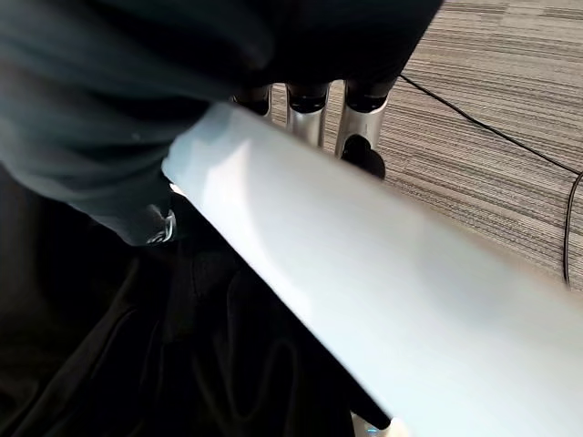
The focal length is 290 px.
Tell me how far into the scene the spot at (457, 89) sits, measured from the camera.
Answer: 23.8 inches
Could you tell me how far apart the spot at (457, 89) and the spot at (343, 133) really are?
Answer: 25.9 inches
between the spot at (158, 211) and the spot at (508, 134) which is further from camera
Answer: the spot at (508, 134)
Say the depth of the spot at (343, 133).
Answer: 4.4 inches
